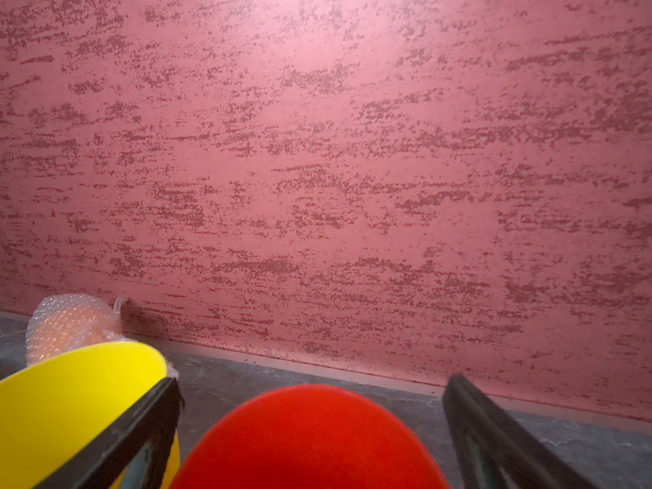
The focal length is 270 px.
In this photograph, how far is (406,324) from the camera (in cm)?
33.6

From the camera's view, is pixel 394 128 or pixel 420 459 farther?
pixel 394 128

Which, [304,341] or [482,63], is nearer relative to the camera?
[482,63]

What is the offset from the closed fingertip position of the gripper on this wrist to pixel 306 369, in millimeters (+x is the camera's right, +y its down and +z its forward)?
(-21, 107, 274)

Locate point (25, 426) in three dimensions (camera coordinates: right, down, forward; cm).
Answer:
(-14.0, 7.9, 11.9)

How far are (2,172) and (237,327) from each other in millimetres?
463

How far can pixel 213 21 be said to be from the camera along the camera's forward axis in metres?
0.277

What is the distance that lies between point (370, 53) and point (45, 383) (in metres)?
0.324

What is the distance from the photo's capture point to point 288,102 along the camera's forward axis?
0.287 m

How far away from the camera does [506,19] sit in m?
0.238

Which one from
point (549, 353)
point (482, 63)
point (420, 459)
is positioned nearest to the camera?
point (420, 459)

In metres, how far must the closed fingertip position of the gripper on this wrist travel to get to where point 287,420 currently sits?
0.024

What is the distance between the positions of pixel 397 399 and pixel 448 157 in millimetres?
247

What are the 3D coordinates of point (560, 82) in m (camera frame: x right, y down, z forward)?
(0.197, -0.128, 0.244)

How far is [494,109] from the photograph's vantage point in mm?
258

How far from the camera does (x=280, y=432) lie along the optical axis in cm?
10.9

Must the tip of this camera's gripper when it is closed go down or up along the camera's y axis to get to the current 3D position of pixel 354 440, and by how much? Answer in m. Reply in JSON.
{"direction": "down", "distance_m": 0.021}

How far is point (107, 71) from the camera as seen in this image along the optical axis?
12.51 inches

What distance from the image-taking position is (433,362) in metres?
0.345

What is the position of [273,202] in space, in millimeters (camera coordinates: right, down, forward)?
(-64, -47, 323)

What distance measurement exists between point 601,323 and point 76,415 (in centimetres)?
43.4

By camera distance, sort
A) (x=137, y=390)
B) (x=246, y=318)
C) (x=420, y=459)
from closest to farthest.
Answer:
(x=420, y=459), (x=137, y=390), (x=246, y=318)

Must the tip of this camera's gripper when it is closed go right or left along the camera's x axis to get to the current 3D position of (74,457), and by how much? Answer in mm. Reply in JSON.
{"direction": "left", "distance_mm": 50}

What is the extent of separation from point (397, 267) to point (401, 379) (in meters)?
0.144

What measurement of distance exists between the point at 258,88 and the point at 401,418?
35.9cm

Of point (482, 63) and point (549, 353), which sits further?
point (549, 353)

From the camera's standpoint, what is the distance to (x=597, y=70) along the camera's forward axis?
0.239m
